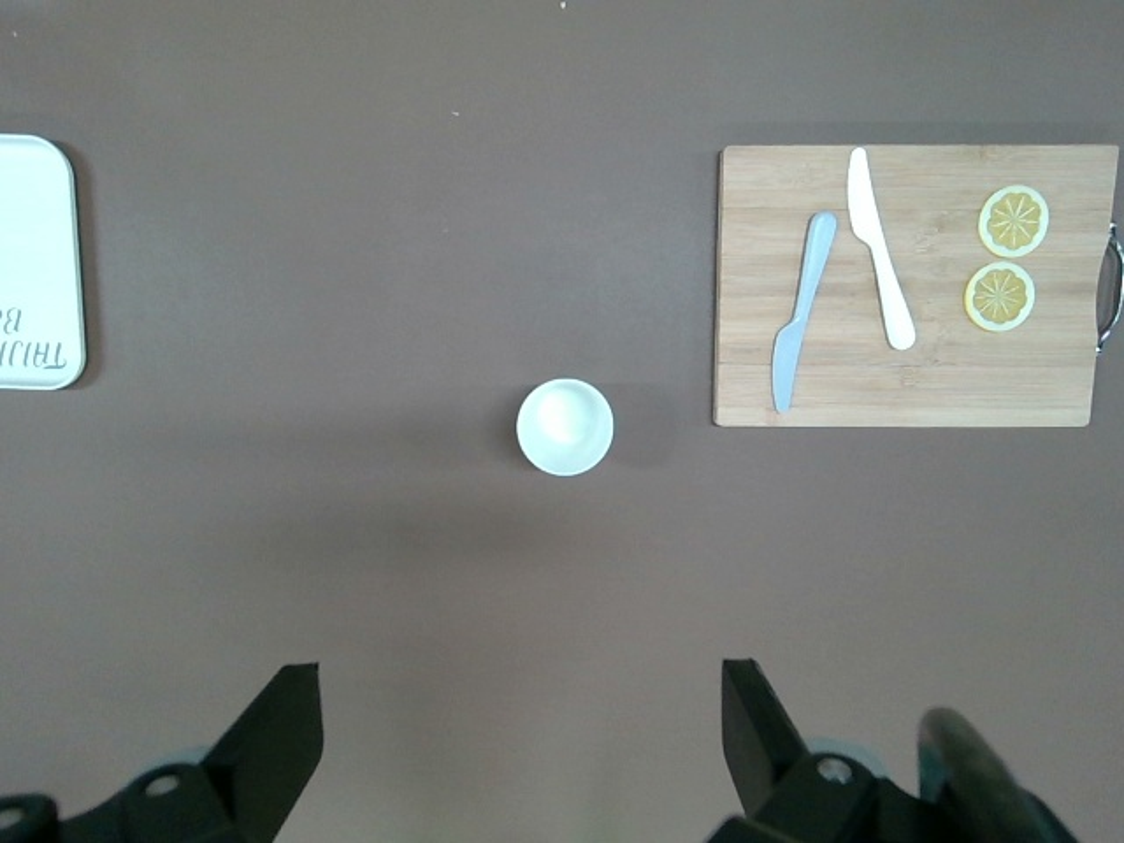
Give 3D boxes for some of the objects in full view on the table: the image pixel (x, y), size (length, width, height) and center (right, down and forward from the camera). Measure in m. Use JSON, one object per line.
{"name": "white cup", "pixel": [564, 427], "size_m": [0.076, 0.072, 0.069], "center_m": [0.004, 0.000, 0.580]}

